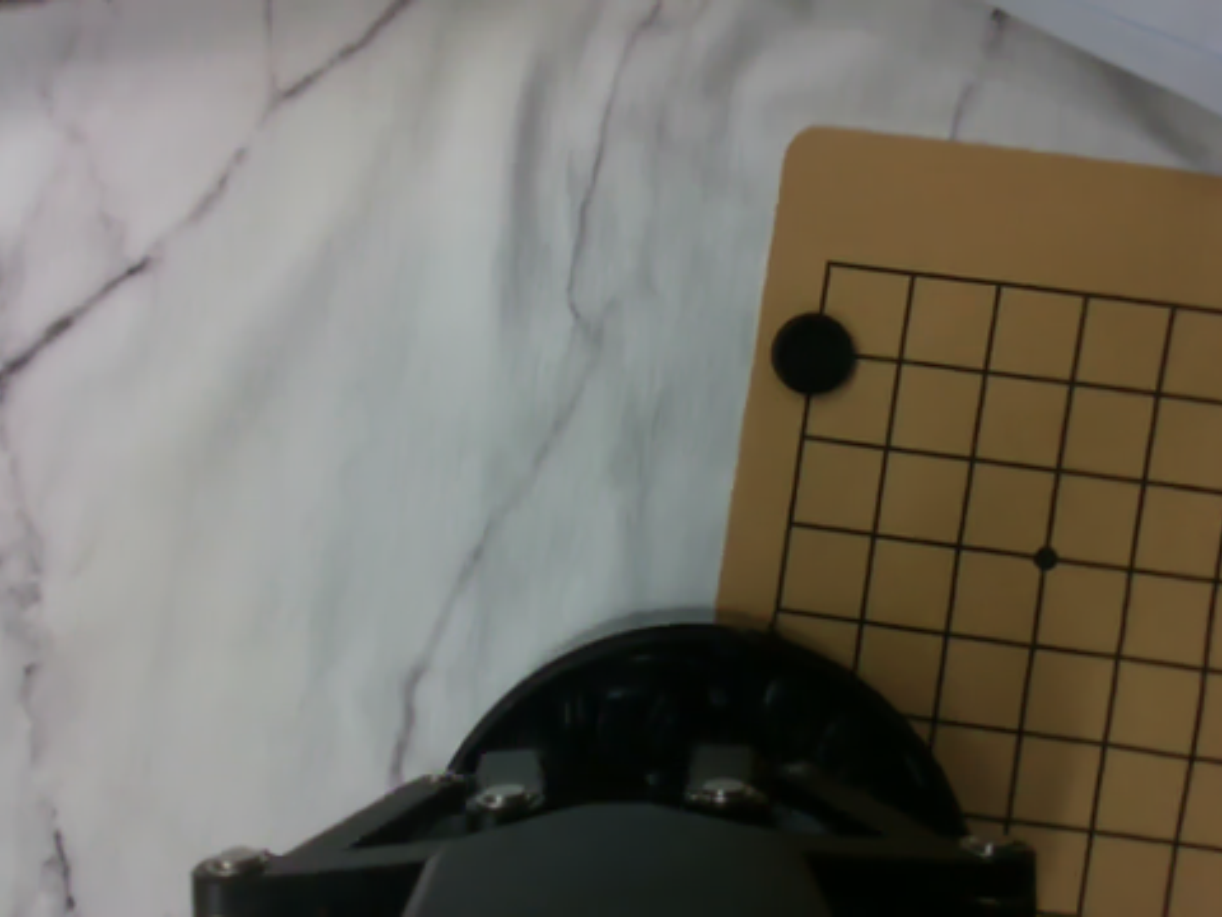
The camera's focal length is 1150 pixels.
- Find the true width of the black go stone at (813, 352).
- About 2 centimeters
